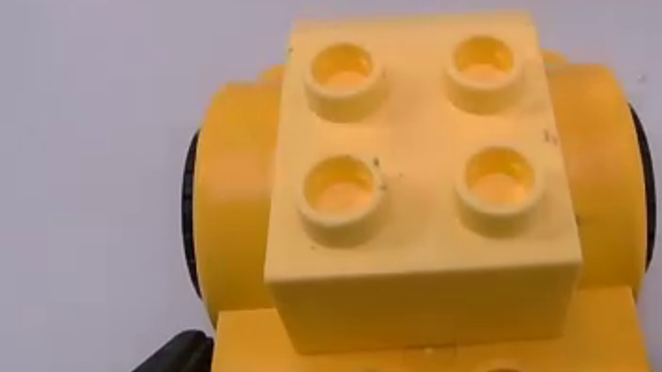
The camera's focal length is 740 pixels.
[request] Should the operator aim the camera further right or left to frame the black wheel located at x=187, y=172 in the middle?
(A) left
(B) right
[reply] A
[request] If this photo were printed on clear film and viewed from the back, would the block located at x=425, y=228 be on the right or left of the black wheel?
(A) left
(B) right
[reply] A
